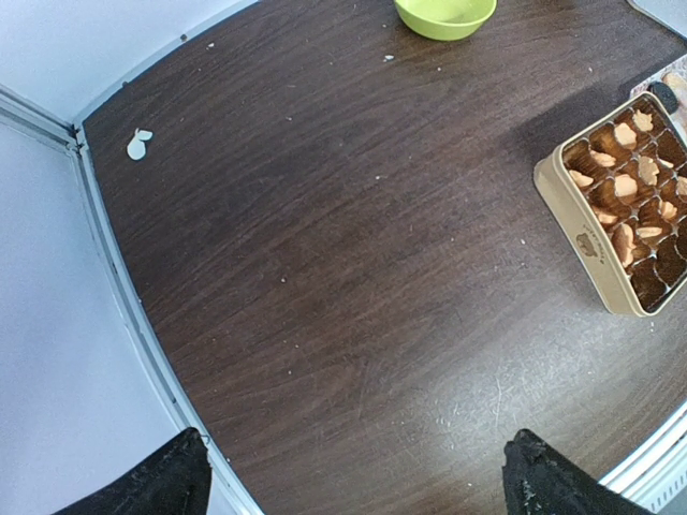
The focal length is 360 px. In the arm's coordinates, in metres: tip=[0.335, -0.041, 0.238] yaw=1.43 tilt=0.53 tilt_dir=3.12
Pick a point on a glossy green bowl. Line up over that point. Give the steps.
Glossy green bowl: pixel (442, 15)
Going straight down, the gripper lands at: (375, 354)
Error right in the image ≈ 0.085 m
Error up in the image ≈ 0.369 m
Image right, in the arm's axes = (cos(yaw), sin(yaw)) = (cos(1.43), sin(1.43)) = (0.140, 0.990)
Image up, in the arm's axes = (-sin(yaw), cos(yaw)) = (-0.990, 0.140)
Move = error right * image right + error up * image up = 0.085 * (0.140, 0.990) + 0.369 * (-0.990, 0.140) = (-0.353, 0.136) m
Goal = tip + move = (0.335, -0.041) + (-0.353, 0.136) = (-0.018, 0.095) m
Distance to move = sqrt((-0.353)^2 + 0.136^2) = 0.378 m
Already lined up (within 0.02 m)? 0.378 >= 0.02, so no
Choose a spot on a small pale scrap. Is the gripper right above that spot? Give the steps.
Small pale scrap: pixel (136, 145)
Going straight down, the gripper lands at: (375, 354)
Error right in the image ≈ -0.269 m
Error up in the image ≈ 0.221 m
Image right, in the arm's axes = (cos(yaw), sin(yaw)) = (cos(1.43), sin(1.43)) = (0.140, 0.990)
Image up, in the arm's axes = (-sin(yaw), cos(yaw)) = (-0.990, 0.140)
Move = error right * image right + error up * image up = -0.269 * (0.140, 0.990) + 0.221 * (-0.990, 0.140) = (-0.256, -0.235) m
Goal = tip + move = (0.335, -0.041) + (-0.256, -0.235) = (0.079, -0.276) m
Distance to move = sqrt((-0.256)^2 + (-0.235)^2) = 0.348 m
Lined up (within 0.02 m)? 0.348 >= 0.02, so no
